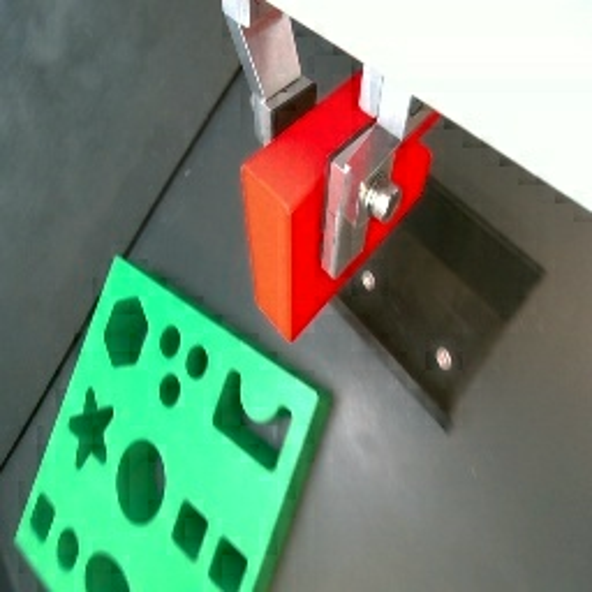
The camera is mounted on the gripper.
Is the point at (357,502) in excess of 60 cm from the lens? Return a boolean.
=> false
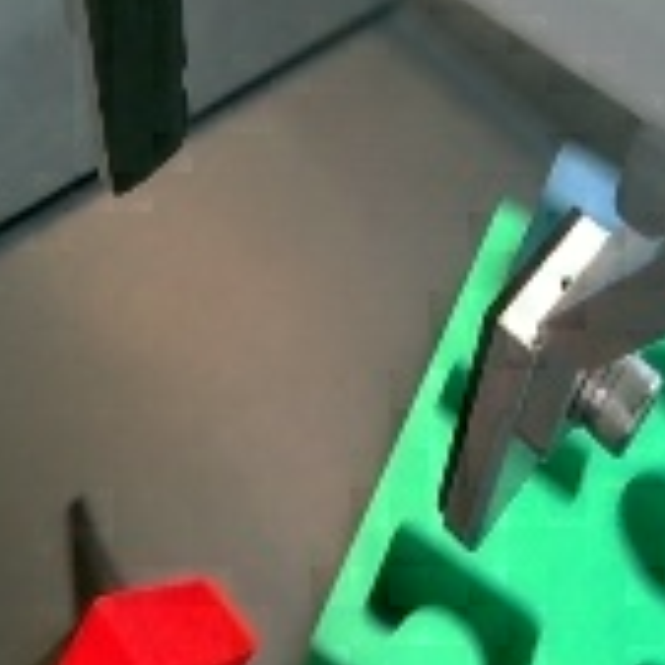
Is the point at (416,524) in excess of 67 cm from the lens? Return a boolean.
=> false
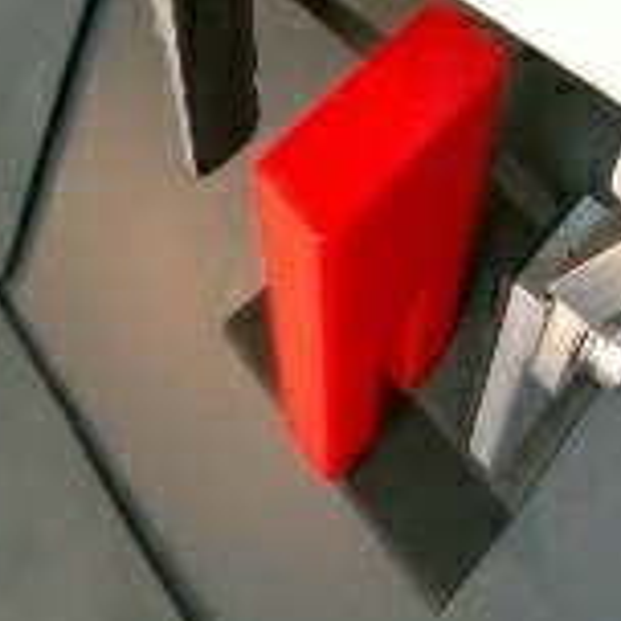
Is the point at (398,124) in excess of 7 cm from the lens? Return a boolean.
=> true
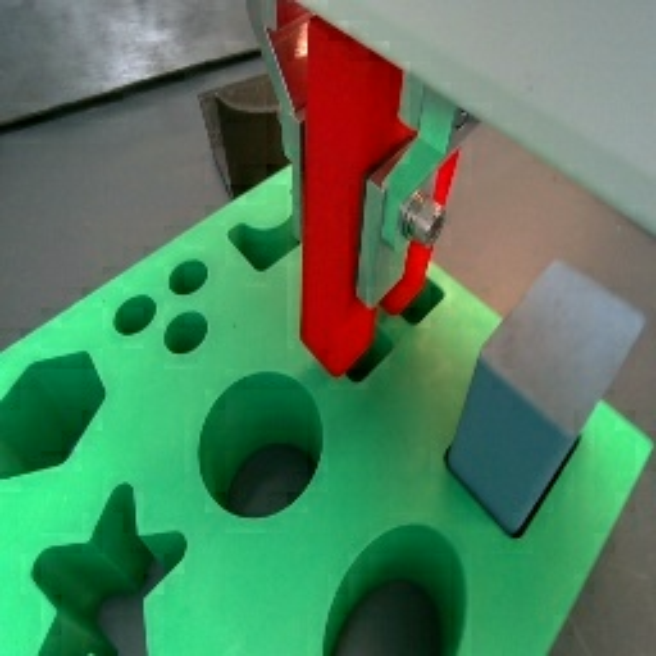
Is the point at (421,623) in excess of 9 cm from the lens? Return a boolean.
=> true
